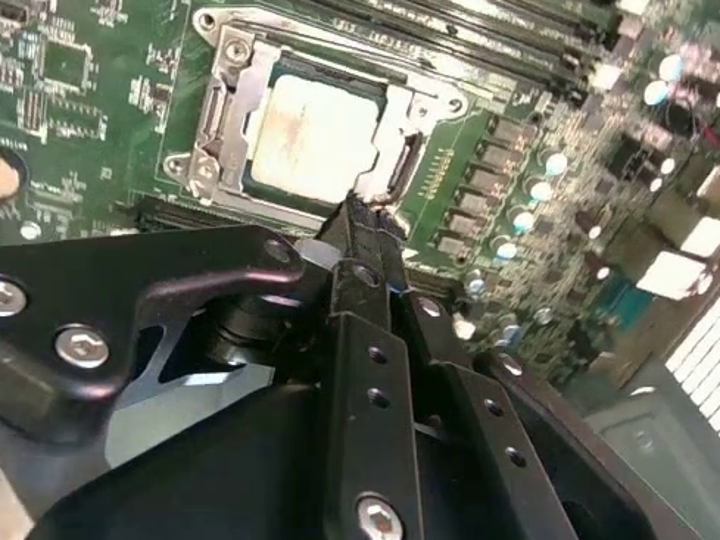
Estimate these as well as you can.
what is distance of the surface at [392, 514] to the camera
Its depth is about 0.064 meters.
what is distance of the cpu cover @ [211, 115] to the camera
Its depth is about 0.207 meters.
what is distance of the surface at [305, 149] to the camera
Its depth is about 0.216 meters.
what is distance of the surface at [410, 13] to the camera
Its depth is about 0.200 meters.
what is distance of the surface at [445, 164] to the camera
Its depth is about 0.232 meters.
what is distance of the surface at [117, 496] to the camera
Its depth is about 0.057 meters.
